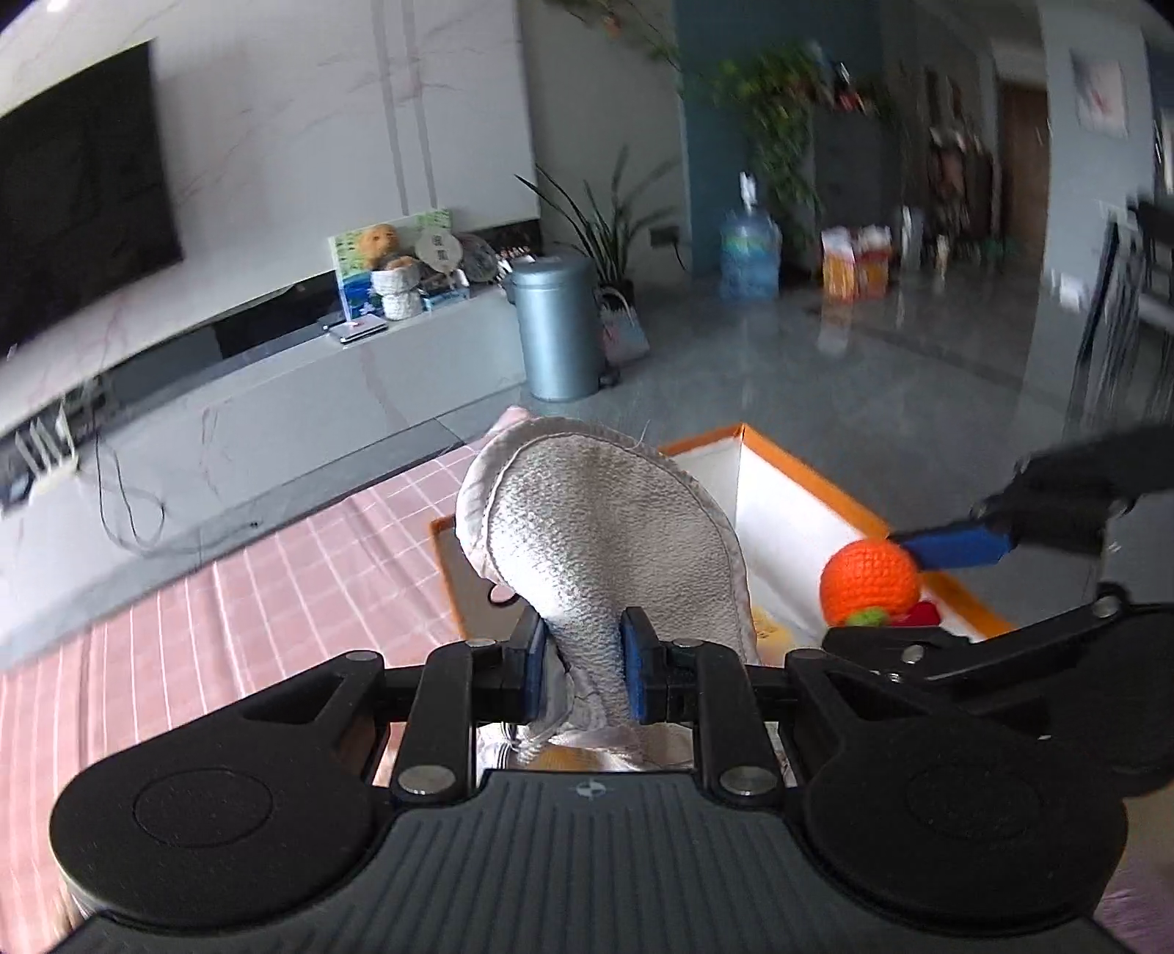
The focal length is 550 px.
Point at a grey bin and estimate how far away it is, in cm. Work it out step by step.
Pixel: (560, 326)
Opposite edges: (520, 333), (600, 324)
Span in the image = √((600 - 520)² + (333 - 324)²) = 81 px
True span ≈ 22.8 cm
Distance from the camera = focal length · true span / span in the image = 550 · 22.8 / 81 = 154.8 cm
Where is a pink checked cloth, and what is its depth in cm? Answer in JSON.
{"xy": [348, 577], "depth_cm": 42.0}
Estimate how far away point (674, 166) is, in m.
1.97
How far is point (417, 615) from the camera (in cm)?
38.0
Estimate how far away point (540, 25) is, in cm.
139.8
